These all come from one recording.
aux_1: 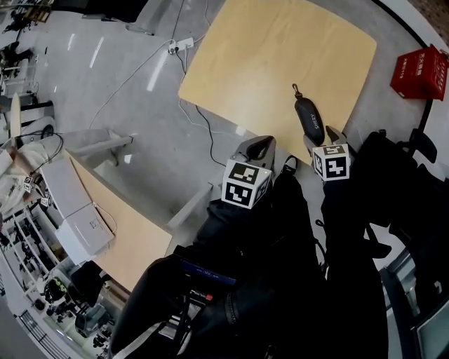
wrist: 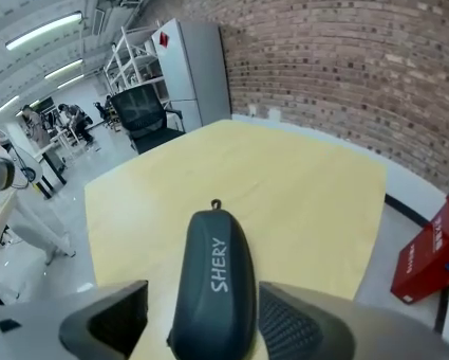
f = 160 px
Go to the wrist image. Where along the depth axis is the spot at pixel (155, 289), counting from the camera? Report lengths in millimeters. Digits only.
147
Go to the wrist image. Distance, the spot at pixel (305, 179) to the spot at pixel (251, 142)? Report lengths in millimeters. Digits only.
196
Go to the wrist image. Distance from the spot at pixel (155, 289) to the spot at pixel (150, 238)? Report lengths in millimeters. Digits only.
80
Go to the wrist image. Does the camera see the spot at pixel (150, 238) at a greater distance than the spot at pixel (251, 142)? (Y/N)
N.
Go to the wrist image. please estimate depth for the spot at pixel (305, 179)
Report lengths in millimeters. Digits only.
285
